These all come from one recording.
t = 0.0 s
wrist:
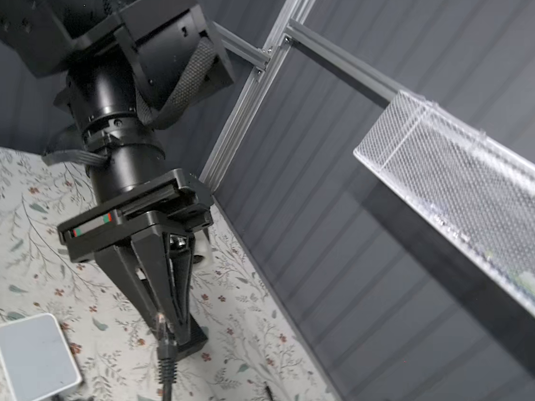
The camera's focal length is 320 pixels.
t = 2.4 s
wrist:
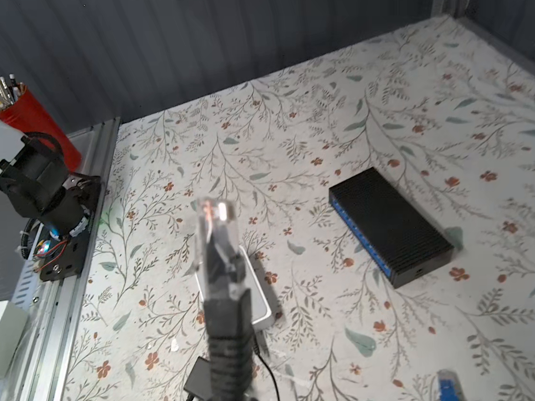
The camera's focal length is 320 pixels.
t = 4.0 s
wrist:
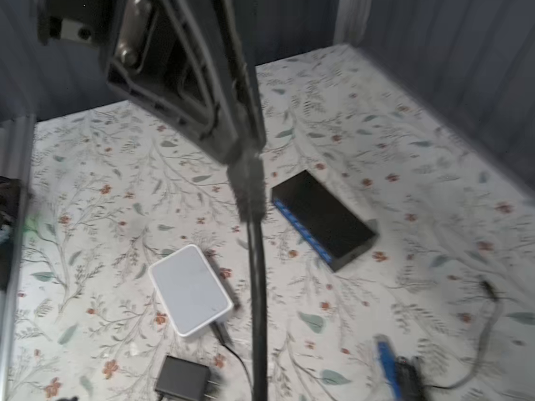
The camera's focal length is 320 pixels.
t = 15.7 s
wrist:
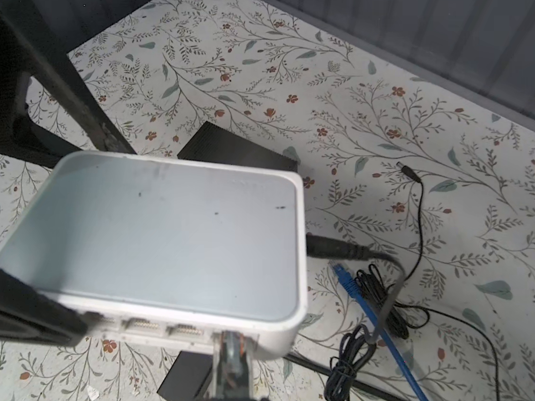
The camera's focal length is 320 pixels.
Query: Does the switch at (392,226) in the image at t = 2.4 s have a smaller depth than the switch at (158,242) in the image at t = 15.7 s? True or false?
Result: false
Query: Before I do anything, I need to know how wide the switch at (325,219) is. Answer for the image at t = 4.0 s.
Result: 7 centimeters
